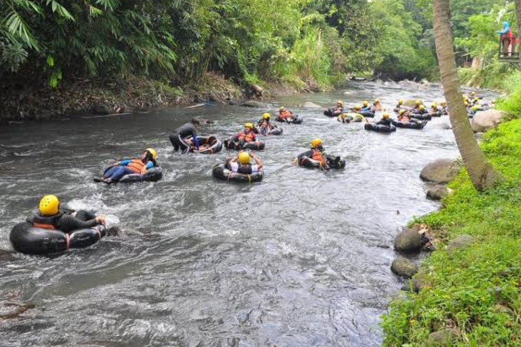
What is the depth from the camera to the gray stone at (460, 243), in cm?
616.4
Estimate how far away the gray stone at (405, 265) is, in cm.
658.6
